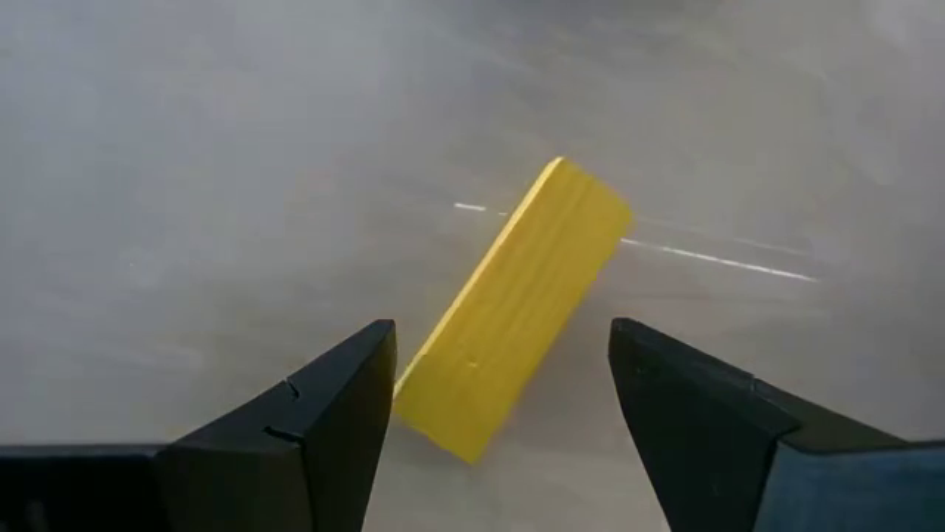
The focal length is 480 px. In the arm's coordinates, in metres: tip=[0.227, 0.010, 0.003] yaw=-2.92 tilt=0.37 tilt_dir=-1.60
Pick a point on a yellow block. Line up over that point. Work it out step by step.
Yellow block: at (514, 302)
Where the gripper would land: (515, 343)
Offset right in the image ≈ -0.001 m
Offset up in the image ≈ 0.009 m
Image right, in the arm's axes = (cos(yaw), sin(yaw)) = (cos(-2.92), sin(-2.92)) = (-0.976, -0.220)
Image up, in the arm's axes = (-sin(yaw), cos(yaw)) = (0.220, -0.976)
Move = offset right · image right + offset up · image up = -0.001 · (-0.976, -0.220) + 0.009 · (0.220, -0.976) = (0.003, -0.009) m
Goal = tip + move = (0.227, 0.010) + (0.003, -0.009) = (0.230, 0.001) m
Distance to move = √(0.003² + (-0.009)²) = 0.009 m
Already lined up (within 0.02 m)? 0.009 < 0.02, so yes
